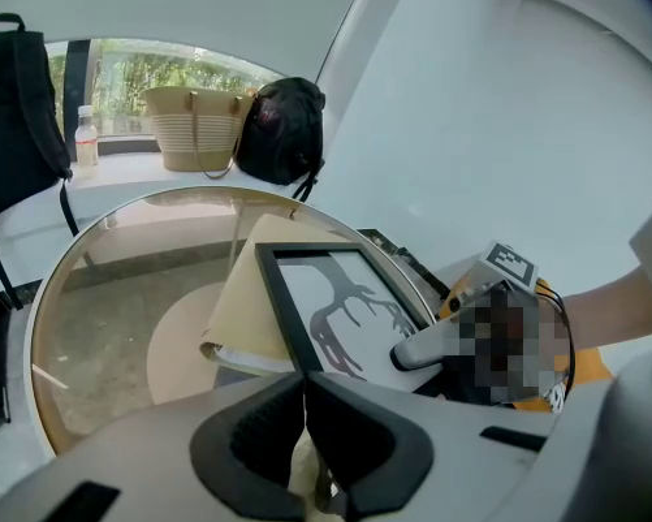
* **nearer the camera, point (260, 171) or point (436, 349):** point (436, 349)
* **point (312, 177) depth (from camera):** 0.809 meters
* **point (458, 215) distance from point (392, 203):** 0.547 meters
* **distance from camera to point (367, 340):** 0.162 meters
